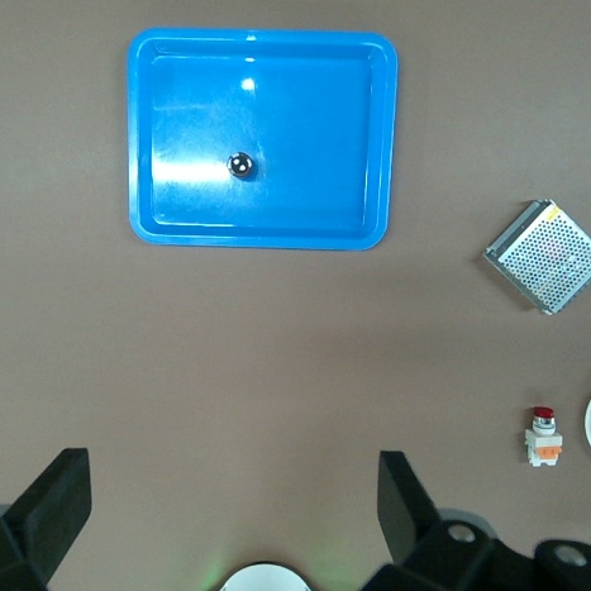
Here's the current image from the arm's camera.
Side to side, the width of the blue tray is about 33.4 cm.
The estimated depth of the blue tray from the camera is 63.3 cm.
